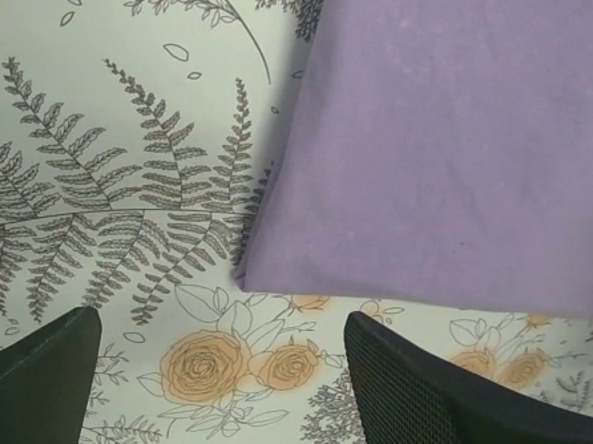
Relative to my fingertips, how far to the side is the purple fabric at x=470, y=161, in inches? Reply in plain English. That's 3.9 inches right.
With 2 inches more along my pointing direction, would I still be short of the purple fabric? yes
